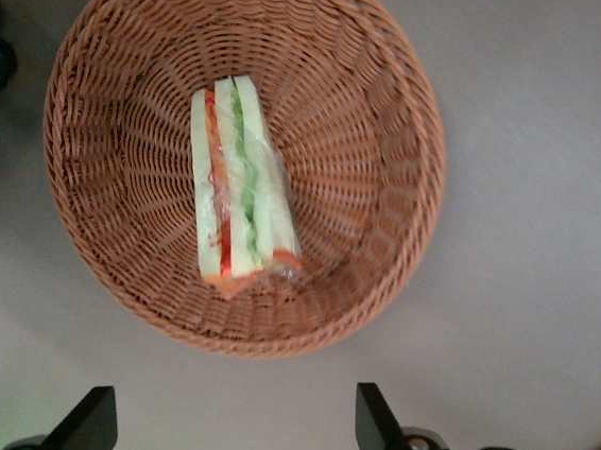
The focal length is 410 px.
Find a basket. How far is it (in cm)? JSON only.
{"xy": [376, 149], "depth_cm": 31.2}
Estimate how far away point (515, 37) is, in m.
0.281
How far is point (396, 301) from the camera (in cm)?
36.3
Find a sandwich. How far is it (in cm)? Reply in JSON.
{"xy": [238, 192], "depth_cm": 24.9}
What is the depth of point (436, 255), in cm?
34.2
